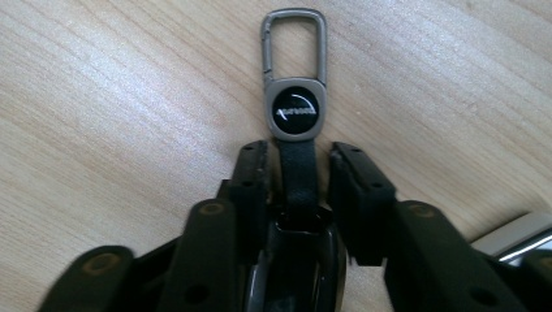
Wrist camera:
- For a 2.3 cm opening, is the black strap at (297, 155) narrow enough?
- yes
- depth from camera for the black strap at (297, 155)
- 8.7 cm
